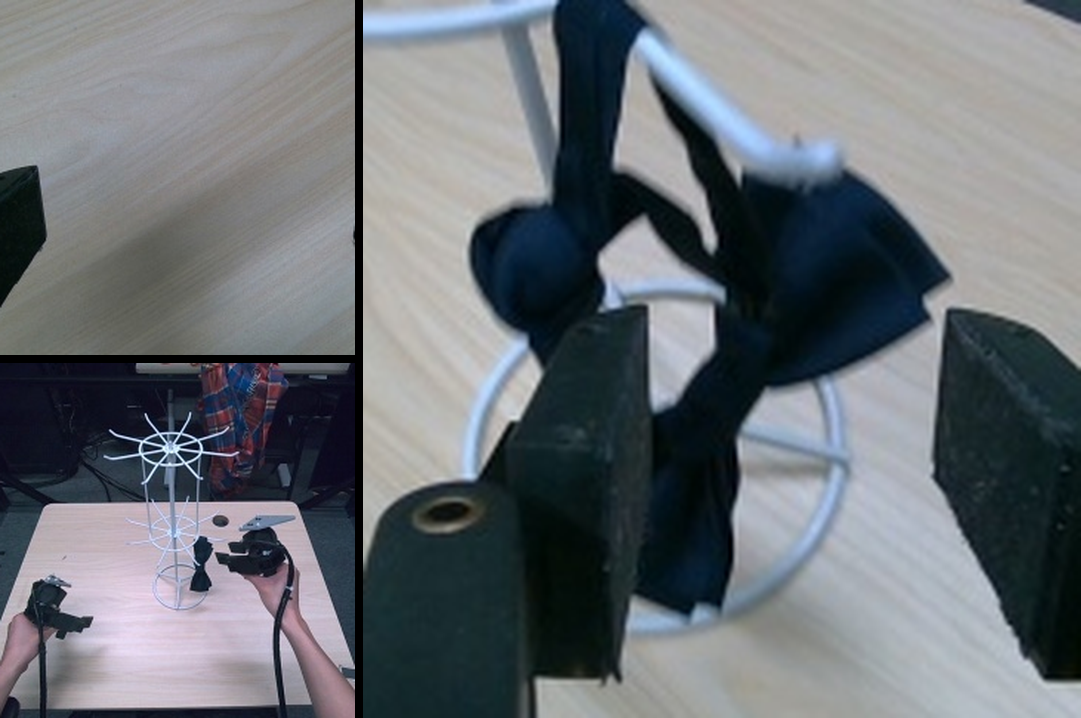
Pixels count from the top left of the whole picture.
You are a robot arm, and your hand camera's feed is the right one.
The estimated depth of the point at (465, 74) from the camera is 425 millimetres.
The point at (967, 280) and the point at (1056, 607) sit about 275 millimetres from each other.
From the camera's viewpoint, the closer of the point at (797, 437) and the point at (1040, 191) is the point at (797, 437).
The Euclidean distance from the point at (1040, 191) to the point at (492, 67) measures 277 millimetres.
